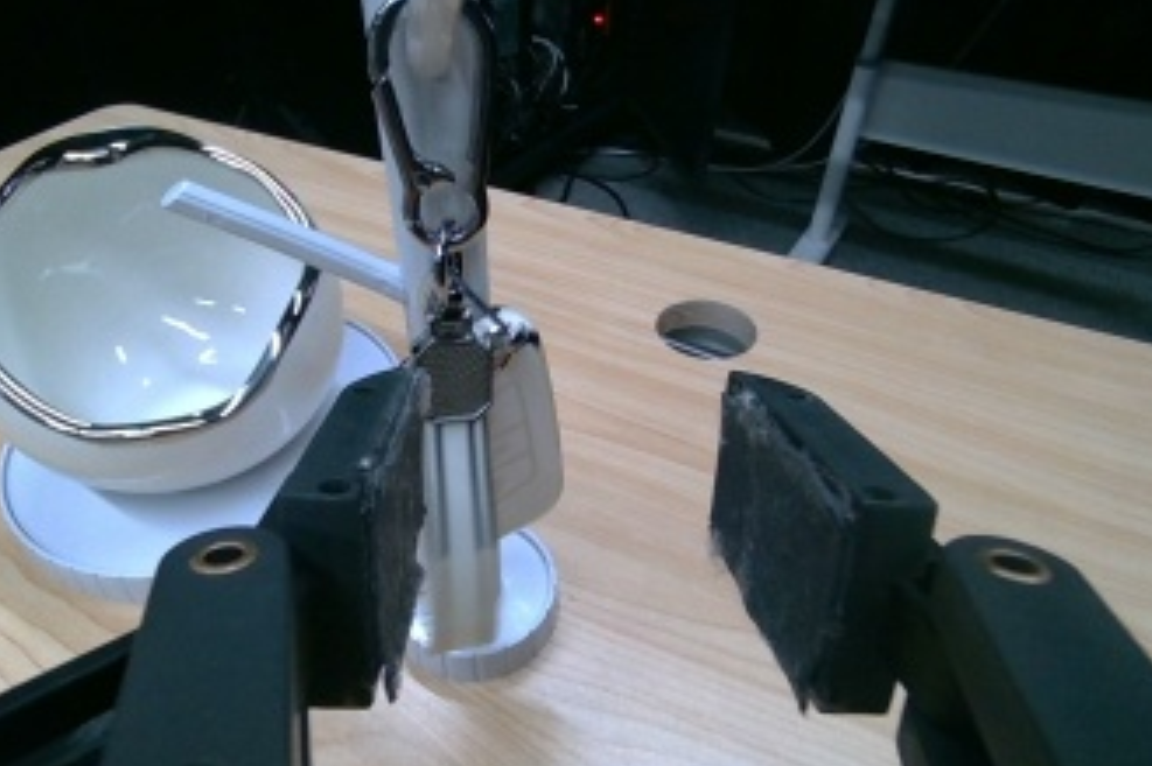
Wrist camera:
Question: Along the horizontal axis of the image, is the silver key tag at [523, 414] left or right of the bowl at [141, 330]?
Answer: Right

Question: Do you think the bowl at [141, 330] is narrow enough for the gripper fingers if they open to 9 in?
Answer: Yes

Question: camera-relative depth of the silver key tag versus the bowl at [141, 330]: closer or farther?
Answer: Closer

